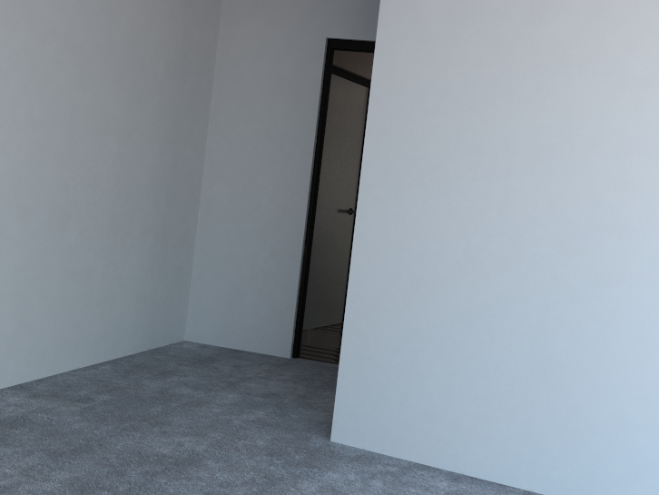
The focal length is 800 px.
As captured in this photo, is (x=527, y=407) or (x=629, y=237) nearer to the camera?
(x=629, y=237)

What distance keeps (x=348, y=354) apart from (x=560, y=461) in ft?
3.33

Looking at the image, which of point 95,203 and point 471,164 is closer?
point 471,164

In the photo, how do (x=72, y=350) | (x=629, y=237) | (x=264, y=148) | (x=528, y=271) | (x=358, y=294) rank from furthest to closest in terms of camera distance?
(x=264, y=148)
(x=72, y=350)
(x=358, y=294)
(x=528, y=271)
(x=629, y=237)

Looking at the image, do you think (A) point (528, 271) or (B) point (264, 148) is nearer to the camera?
(A) point (528, 271)

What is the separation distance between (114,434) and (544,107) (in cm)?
222

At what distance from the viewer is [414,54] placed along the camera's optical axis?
3402 millimetres

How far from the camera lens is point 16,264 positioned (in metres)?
3.98

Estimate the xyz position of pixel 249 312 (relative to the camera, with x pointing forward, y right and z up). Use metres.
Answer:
(5.38, -0.52, -0.43)

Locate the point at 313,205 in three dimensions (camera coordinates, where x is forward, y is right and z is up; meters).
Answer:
(5.24, -0.10, 0.27)

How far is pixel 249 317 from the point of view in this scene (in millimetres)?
5382

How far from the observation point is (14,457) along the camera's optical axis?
311cm

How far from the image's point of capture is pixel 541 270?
10.3 feet

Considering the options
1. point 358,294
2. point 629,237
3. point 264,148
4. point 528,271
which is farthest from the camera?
point 264,148

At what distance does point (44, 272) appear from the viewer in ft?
13.7

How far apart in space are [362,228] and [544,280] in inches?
33.1

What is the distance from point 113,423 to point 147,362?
120 cm

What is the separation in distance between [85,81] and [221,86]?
1.30 m

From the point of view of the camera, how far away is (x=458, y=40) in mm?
3304

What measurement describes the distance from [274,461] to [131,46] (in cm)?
250

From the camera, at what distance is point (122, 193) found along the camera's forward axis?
4673mm

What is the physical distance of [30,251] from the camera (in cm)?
405

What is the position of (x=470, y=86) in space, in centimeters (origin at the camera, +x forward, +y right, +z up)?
(328, 59, 67)
